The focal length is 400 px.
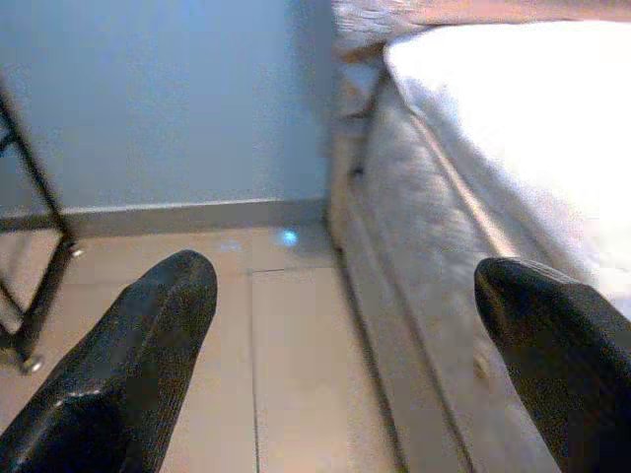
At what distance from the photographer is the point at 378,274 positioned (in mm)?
742

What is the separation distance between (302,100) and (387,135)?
28.8 centimetres

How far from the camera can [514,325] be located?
0.086m

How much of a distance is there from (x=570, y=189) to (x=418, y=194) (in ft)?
0.754

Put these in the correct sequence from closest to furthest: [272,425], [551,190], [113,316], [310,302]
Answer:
[113,316]
[551,190]
[272,425]
[310,302]

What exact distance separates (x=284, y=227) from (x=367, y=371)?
0.432 metres

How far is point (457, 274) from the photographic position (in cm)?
45.9

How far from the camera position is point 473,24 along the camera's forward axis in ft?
2.005

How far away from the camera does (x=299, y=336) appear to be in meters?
0.846

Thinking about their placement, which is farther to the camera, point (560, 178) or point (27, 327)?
point (27, 327)

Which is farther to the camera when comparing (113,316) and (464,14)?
(464,14)

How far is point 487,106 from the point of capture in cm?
45.2

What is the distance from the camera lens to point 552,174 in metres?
0.359

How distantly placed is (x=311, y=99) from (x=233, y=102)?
167mm

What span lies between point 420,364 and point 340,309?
13.09 inches

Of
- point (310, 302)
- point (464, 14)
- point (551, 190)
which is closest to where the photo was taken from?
point (551, 190)

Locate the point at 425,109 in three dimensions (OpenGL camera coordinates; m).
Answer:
(0.150, 0.169, -0.548)

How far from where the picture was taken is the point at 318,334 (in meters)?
0.848

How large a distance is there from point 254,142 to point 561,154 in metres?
0.663

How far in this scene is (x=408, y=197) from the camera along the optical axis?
59.0 cm

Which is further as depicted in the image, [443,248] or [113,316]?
[443,248]

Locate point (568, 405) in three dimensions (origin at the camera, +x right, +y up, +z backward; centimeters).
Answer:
(4.4, -3.0, -7.0)

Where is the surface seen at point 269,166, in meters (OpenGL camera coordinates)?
(-0.109, 0.158, -0.944)
